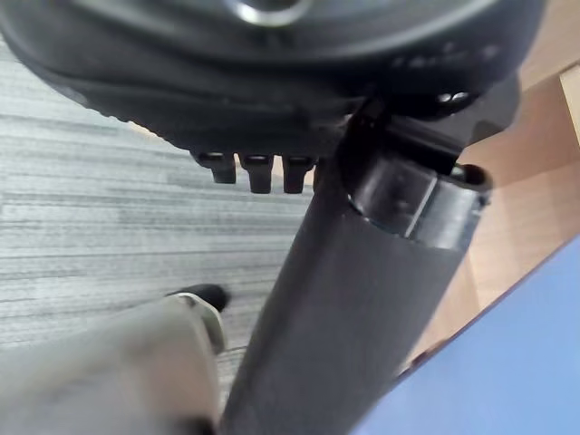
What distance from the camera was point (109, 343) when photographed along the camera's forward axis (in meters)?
0.090

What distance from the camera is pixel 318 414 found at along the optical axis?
0.207 ft

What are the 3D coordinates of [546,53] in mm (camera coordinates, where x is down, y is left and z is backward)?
(-172, -238, -257)

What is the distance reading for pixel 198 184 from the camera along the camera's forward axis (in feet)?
1.786

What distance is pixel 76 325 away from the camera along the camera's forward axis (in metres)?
0.426

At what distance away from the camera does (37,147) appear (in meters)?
0.452

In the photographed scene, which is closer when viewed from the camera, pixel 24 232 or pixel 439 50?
pixel 439 50

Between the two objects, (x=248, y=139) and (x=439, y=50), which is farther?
(x=248, y=139)

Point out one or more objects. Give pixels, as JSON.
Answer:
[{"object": "folder", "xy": [489, 363]}]

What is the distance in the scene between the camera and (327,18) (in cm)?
3.6

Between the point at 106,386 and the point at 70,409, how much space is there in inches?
0.43

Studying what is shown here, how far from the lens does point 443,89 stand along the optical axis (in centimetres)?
4.8

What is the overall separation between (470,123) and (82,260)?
0.558m

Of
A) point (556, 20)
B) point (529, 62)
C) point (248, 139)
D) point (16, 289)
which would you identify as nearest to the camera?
point (248, 139)

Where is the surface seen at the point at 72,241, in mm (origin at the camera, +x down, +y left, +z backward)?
(17, 374, -446)

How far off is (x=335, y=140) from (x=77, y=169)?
568 mm

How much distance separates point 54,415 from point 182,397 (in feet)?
0.118

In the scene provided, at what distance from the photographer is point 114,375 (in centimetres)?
8.3
